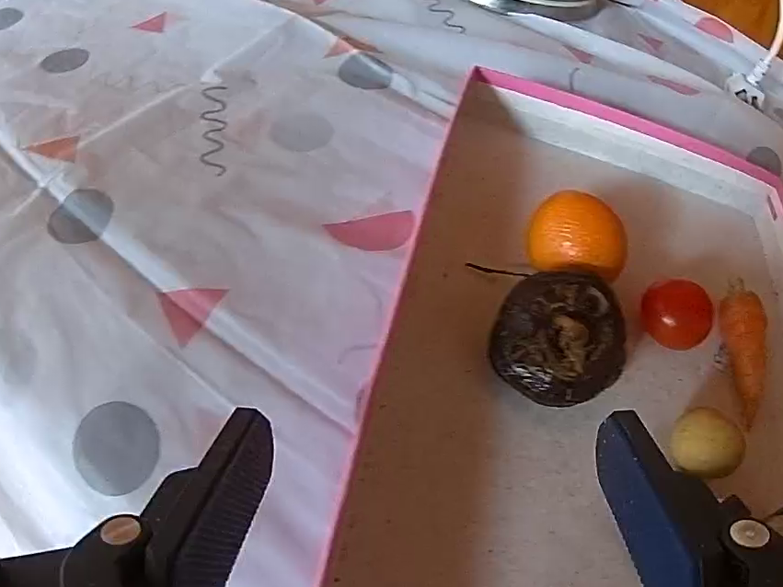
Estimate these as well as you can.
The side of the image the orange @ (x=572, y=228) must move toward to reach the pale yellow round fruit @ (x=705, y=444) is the right.
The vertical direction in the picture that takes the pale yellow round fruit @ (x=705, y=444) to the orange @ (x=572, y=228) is up.
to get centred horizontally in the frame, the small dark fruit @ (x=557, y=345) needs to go left.
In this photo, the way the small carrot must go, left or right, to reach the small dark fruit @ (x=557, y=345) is left.
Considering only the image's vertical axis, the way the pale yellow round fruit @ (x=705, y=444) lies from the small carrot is down.
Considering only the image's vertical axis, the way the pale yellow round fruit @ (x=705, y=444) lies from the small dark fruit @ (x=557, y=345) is down.
